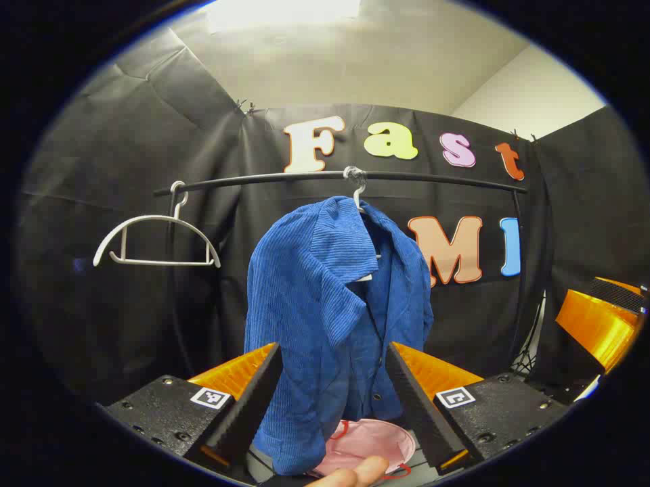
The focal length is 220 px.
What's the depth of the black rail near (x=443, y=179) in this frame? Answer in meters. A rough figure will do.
About 0.39 m
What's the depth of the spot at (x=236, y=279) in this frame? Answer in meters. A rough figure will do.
About 0.74 m
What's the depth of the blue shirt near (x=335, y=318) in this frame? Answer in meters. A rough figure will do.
About 0.23 m
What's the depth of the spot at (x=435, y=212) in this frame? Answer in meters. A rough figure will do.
About 0.72 m
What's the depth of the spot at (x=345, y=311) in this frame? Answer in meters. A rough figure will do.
About 0.23 m
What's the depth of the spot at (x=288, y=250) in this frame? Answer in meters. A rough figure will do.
About 0.25 m
